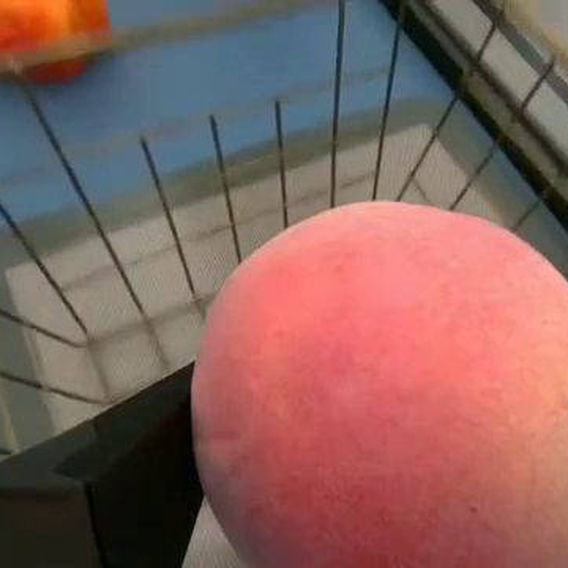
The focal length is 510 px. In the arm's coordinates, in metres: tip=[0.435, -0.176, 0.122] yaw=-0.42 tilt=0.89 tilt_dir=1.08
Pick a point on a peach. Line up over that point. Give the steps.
Peach: pixel (403, 382)
Going straight down, the gripper lands at: (391, 372)
Error right in the image ≈ -0.005 m (measured parallel to the ground, though from here the point appears right of the landing spot)
Error up in the image ≈ -0.015 m
Image right, in the arm's axes = (cos(yaw), sin(yaw)) = (cos(-0.42), sin(-0.42)) = (0.913, -0.408)
Image up, in the arm's axes = (-sin(yaw), cos(yaw)) = (0.408, 0.913)
Move = error right × image right + error up × image up = -0.005 × (0.913, -0.408) + (-0.015) × (0.408, 0.913) = (-0.011, -0.012) m
New position = tip + move = (0.435, -0.176) + (-0.011, -0.012) = (0.424, -0.188) m
Distance to move = √((-0.011)² + (-0.012)²) = 0.016 m
Already lined up (within 0.02 m)? 0.016 < 0.02, so yes
